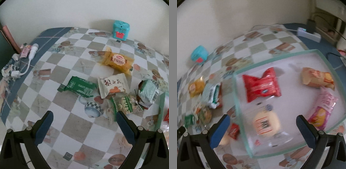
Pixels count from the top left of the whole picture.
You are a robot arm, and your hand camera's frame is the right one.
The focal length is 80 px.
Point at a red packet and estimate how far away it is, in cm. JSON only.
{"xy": [261, 86], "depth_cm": 17.8}
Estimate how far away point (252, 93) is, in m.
0.180
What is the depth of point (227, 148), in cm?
17.1
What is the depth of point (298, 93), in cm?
19.2
